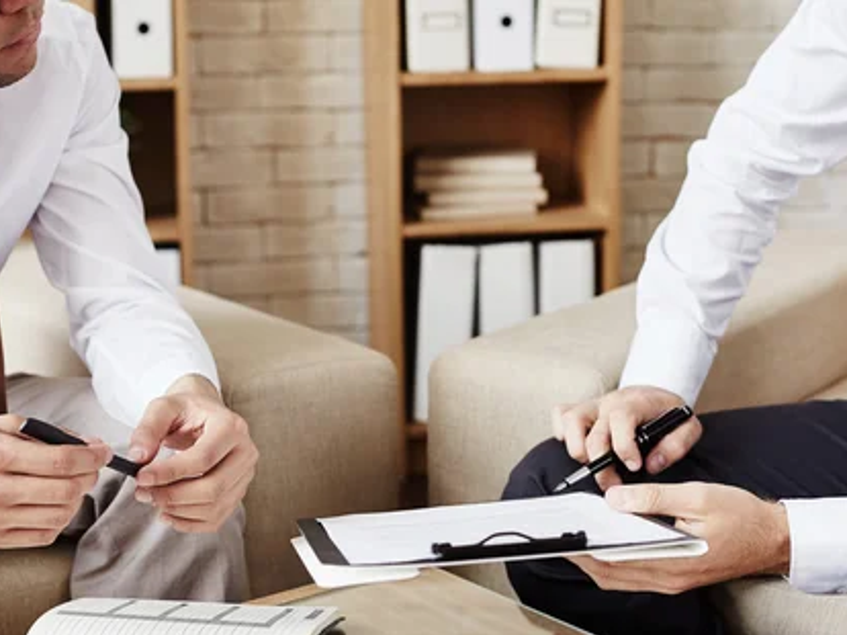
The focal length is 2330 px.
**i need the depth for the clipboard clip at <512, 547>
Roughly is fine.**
~142 centimeters

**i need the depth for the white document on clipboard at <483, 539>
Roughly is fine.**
~145 centimeters

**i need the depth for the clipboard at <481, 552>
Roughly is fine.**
~142 centimeters

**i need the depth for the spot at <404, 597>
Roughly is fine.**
~166 centimeters

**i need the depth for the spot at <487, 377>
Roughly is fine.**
~194 centimeters

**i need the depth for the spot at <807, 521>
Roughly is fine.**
~157 centimeters

